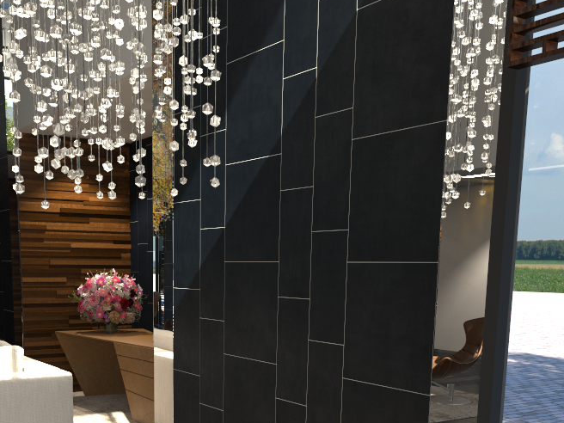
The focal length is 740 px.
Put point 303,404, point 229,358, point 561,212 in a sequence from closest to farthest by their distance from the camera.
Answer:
point 561,212 < point 303,404 < point 229,358

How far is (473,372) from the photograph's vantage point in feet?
9.72

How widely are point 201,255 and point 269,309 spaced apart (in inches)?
31.8

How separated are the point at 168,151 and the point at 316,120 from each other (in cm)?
156

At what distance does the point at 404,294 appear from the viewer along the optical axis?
330 centimetres

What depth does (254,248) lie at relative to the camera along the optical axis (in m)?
4.27

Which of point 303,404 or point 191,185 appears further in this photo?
point 191,185

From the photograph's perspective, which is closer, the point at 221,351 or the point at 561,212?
the point at 561,212

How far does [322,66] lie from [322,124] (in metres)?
0.27

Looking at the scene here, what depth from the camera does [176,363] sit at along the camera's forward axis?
4.96m

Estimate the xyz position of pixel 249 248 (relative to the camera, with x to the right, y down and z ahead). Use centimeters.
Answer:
(-18, 21, 430)

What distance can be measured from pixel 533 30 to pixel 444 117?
0.50 meters

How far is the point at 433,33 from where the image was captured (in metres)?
3.31

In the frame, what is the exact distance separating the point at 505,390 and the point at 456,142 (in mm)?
999

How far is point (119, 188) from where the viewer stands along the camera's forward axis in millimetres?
8614

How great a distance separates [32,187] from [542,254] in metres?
6.36

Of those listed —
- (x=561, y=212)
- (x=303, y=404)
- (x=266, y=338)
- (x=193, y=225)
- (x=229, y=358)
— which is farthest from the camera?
(x=193, y=225)

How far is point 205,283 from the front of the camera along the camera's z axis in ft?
15.4

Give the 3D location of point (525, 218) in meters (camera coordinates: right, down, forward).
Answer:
(0.88, 0.04, 2.85)

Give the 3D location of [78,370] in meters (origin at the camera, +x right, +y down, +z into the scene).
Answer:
(-2.21, 1.69, 7.82)

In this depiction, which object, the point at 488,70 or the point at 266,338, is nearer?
the point at 488,70

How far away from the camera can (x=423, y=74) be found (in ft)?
10.9

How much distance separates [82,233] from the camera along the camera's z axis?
27.3 ft
